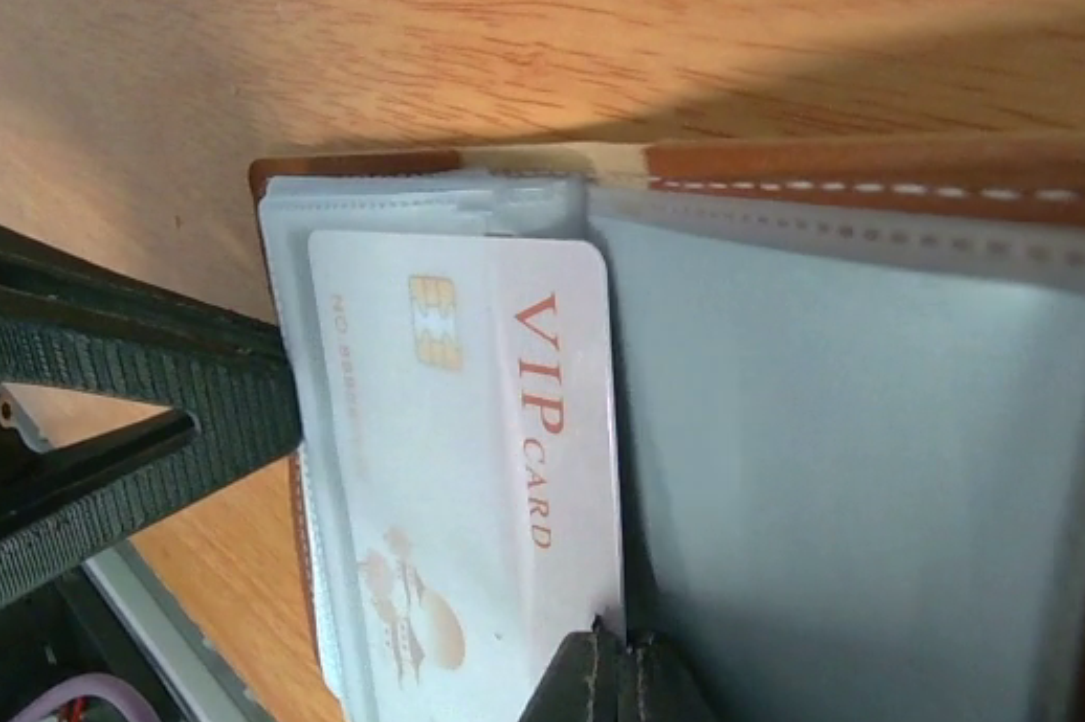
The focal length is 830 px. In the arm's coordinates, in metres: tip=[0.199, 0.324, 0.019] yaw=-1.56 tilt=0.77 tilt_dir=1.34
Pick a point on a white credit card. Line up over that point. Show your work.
White credit card: at (466, 342)
Going straight down, the gripper lands at: (627, 667)
Offset right in the image: about -0.027 m
Offset up in the image: about 0.035 m
Image right, in the arm's axes = (cos(yaw), sin(yaw)) = (cos(-1.56), sin(-1.56)) = (0.011, -1.000)
Image up, in the arm's axes = (-sin(yaw), cos(yaw)) = (1.000, 0.011)
Move = offset right * image right + offset up * image up = -0.027 * (0.011, -1.000) + 0.035 * (1.000, 0.011) = (0.035, 0.027) m
New position = tip + move = (0.199, 0.324) + (0.035, 0.027) = (0.234, 0.351) m
Length of the move = sqrt(0.035^2 + 0.027^2) = 0.044 m
Lined up to begin with (within 0.02 m)? 0.044 >= 0.02, so no
